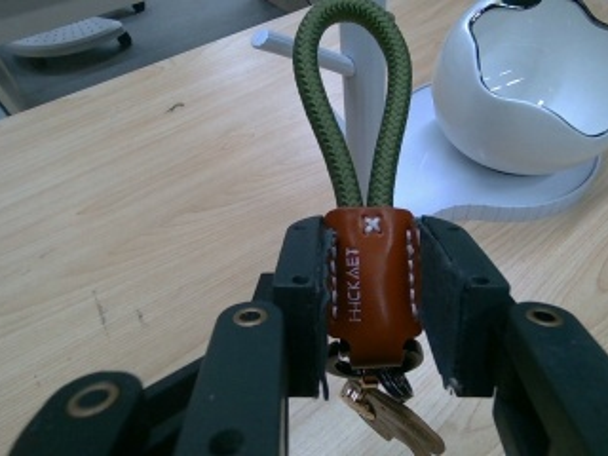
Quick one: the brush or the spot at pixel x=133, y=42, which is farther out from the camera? I can't see the brush here.
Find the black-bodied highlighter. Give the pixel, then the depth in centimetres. I can't see the black-bodied highlighter here.
